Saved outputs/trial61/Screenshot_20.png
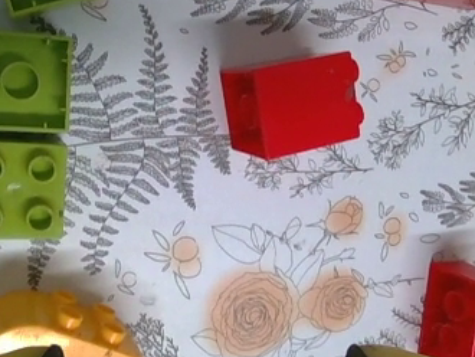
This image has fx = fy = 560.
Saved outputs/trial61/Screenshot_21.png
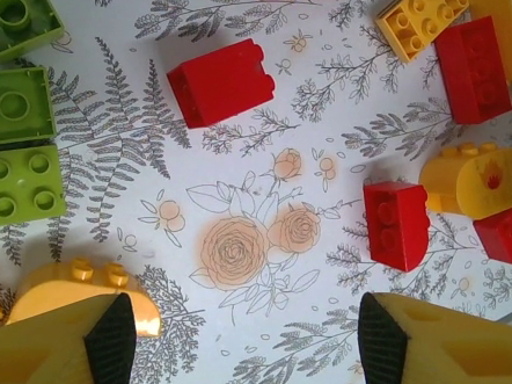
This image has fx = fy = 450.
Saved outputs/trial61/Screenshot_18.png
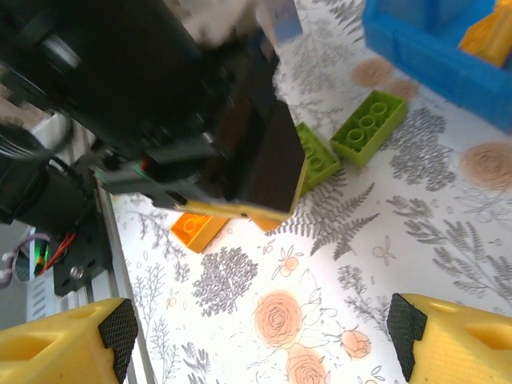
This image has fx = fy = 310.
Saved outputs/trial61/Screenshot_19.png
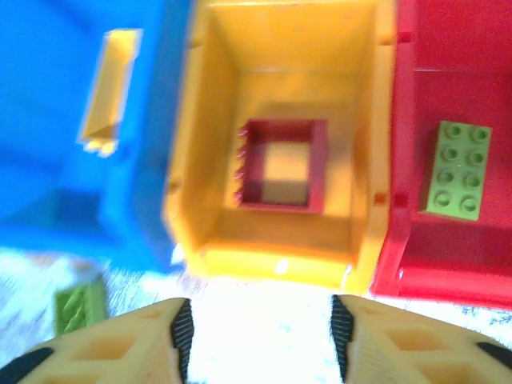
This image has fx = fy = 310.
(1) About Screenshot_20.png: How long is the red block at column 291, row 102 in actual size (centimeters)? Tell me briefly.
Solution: The object referred to as the red block at column 291, row 102 is roughly 4.8cm long.
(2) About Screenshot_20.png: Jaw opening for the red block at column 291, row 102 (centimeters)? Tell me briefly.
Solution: The red block at column 291, row 102 has a width of 3.2cm.
